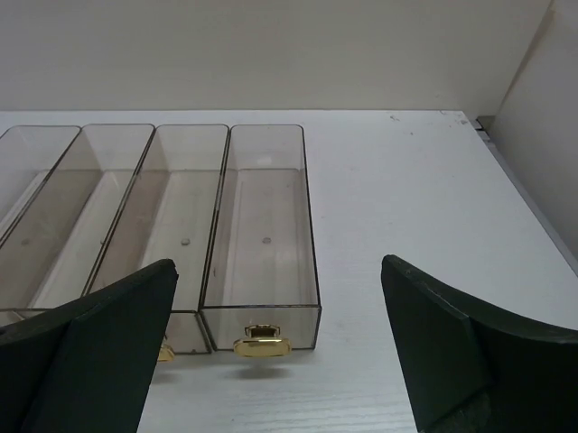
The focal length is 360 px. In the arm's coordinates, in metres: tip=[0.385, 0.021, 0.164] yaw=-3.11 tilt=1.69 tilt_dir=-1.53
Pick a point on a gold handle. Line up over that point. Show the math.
Gold handle: pixel (259, 343)
Going straight down, the gripper lands at: (283, 399)
Error right in the picture ≈ -0.015 m
Error up in the picture ≈ 0.022 m
Picture right, in the arm's axes = (cos(yaw), sin(yaw)) = (cos(-3.11), sin(-3.11)) = (-1.000, -0.032)
Picture up, in the arm's axes = (-sin(yaw), cos(yaw)) = (0.032, -1.000)
Move = error right × picture right + error up × picture up = -0.015 × (-1.000, -0.032) + 0.022 × (0.032, -1.000) = (0.016, -0.022) m
New position = tip + move = (0.385, 0.021) + (0.016, -0.022) = (0.401, -0.001) m
Length of the move = √(0.016² + (-0.022)²) = 0.027 m
Lined up before the move (within 0.02 m)? 0.027 ≥ 0.02, so no
